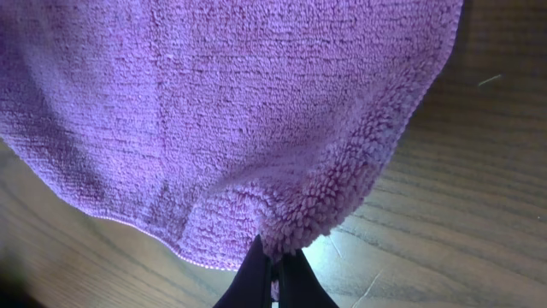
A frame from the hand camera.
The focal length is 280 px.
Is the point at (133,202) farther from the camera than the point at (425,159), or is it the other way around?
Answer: The point at (133,202).
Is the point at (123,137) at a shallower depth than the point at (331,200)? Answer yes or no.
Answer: No.
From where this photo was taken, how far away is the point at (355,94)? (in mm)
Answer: 118 millimeters.
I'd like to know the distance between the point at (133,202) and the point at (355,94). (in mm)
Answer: 155 millimeters.
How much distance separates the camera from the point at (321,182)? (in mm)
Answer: 101 millimeters.
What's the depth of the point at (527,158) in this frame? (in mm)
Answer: 106 millimeters.
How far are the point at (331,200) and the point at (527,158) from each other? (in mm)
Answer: 80 millimeters.
